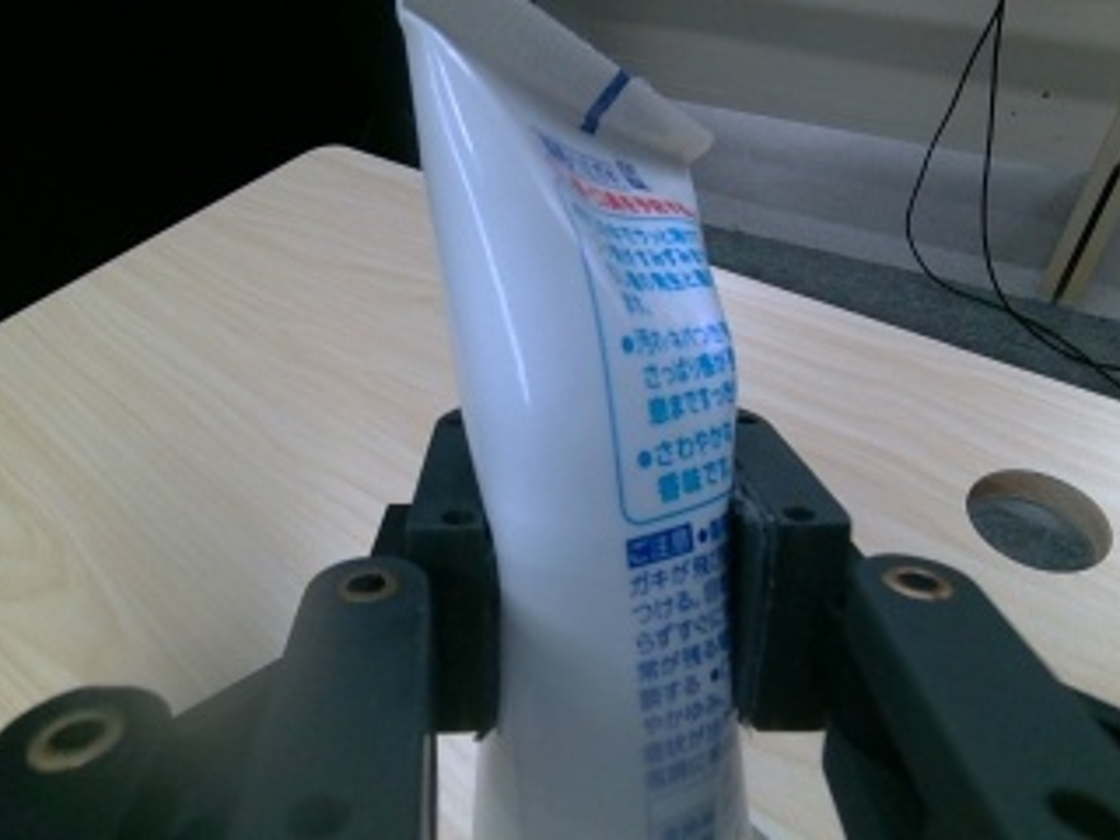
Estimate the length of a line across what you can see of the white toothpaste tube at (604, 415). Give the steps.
Physical span ≈ 3.1 cm
Edges: (467, 429), (735, 403)
Span in the image = √((735 - 467)² + (429 - 403)²) = 269 px
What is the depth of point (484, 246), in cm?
8.0
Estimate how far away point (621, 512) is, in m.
0.08
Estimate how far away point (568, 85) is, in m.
0.09
